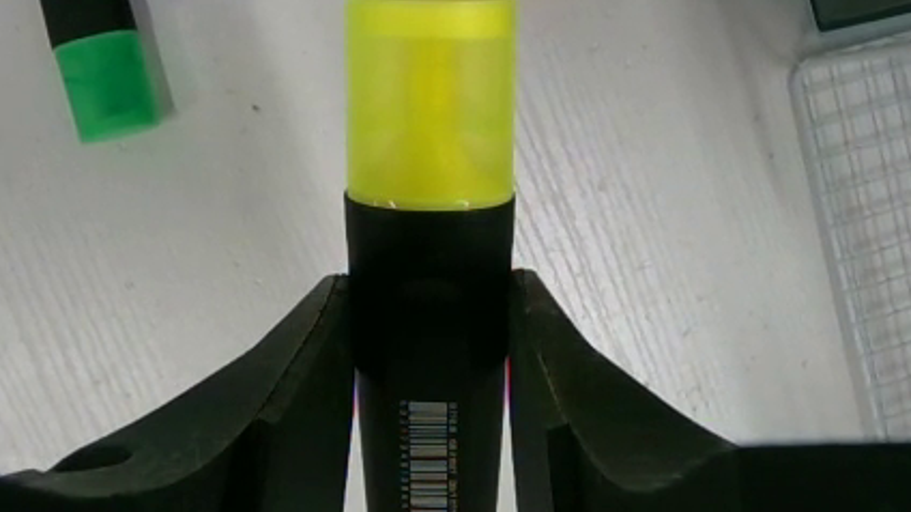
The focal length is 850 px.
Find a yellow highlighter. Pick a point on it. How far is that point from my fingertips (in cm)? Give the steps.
Where the fingertips would meet: pixel (434, 292), depth ≈ 14.9 cm
Yellow highlighter: pixel (432, 52), depth ≈ 12.2 cm
Ahead = object depth − fingertip depth = 12.2 − 14.9 = -2.7 cm
Right of the fingertips ≈ 0.1 cm
Down from the fingertips ≈ -3.8 cm
Straight-line distance = √(ahead² + right² + down²) = √((-2.7)² + 0.1² + (-3.8)²) = 4.7 cm
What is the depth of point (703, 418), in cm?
32.1
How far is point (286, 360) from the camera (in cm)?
10.2
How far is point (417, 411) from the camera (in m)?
0.142
